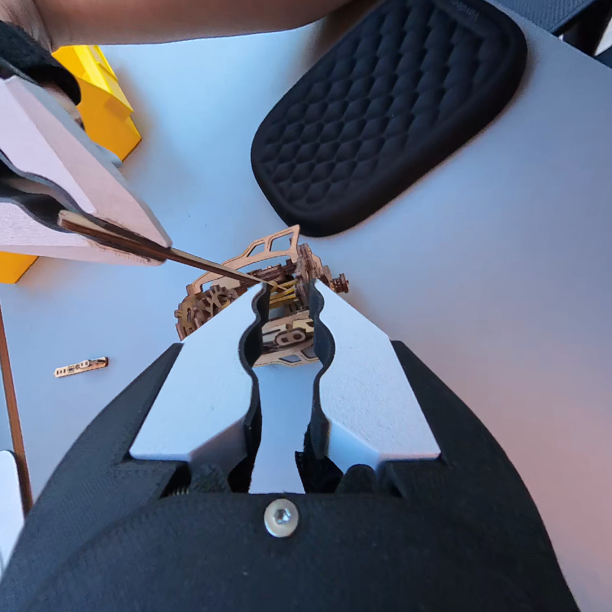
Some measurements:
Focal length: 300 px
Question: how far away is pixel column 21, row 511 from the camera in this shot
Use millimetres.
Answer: 292 millimetres

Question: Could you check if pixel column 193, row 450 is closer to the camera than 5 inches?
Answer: Yes

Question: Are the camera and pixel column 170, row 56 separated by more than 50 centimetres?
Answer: No

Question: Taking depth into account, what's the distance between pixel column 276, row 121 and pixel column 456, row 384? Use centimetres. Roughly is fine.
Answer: 23 centimetres

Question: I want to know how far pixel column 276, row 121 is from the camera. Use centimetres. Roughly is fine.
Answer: 24 centimetres

